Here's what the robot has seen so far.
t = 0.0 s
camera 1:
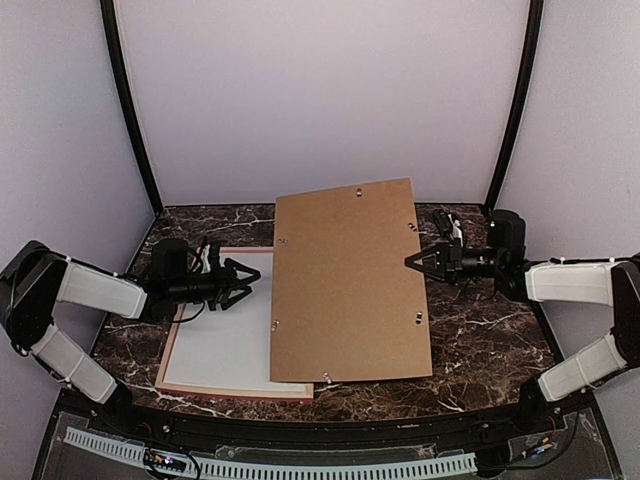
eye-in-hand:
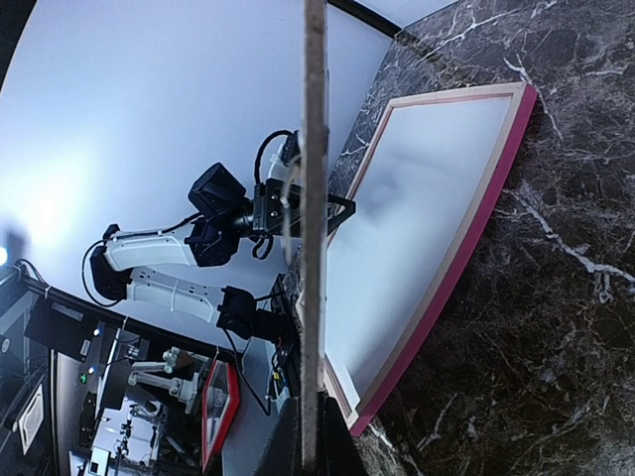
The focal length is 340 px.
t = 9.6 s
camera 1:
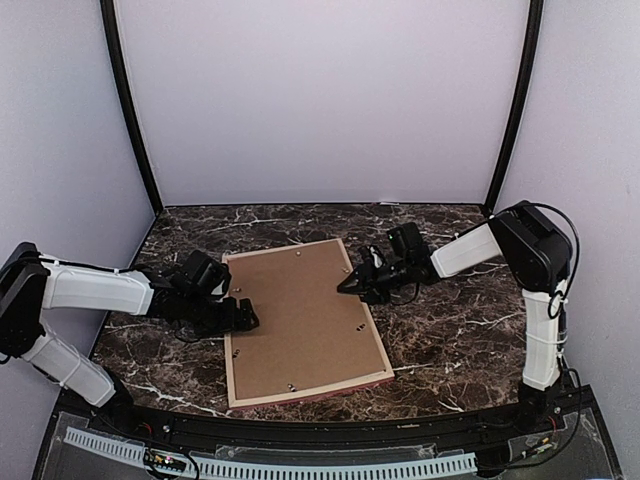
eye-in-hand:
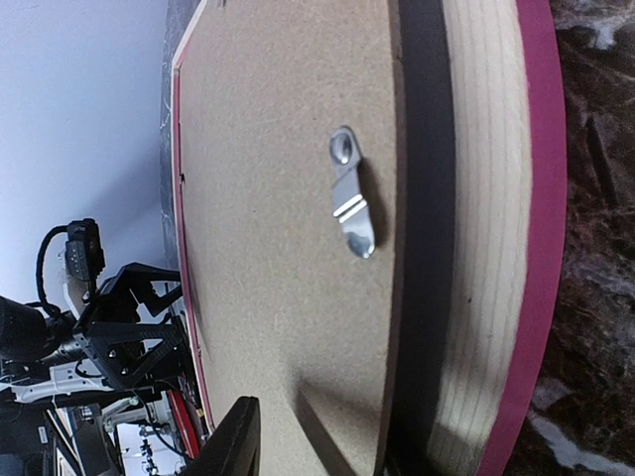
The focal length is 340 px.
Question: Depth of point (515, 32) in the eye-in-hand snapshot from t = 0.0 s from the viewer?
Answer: 32.0 cm

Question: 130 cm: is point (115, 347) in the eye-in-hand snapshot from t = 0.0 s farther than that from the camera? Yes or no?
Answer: No

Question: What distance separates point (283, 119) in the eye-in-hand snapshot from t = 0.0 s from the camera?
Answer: 79.0 cm

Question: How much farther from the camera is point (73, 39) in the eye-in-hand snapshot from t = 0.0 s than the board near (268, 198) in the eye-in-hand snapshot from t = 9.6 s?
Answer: 48.5 cm

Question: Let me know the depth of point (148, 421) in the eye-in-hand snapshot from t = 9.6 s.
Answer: 125.1 cm

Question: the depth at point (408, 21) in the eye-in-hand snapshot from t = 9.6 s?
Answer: 6.4 cm

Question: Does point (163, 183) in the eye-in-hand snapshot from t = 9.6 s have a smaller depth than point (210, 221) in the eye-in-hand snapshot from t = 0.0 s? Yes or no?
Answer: No

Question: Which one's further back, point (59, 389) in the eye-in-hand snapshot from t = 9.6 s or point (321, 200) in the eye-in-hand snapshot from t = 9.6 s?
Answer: Point (59, 389) in the eye-in-hand snapshot from t = 9.6 s

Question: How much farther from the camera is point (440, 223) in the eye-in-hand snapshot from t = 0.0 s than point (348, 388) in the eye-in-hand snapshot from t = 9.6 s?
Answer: 28.8 cm

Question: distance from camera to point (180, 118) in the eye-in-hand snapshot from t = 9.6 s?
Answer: 30.1 cm

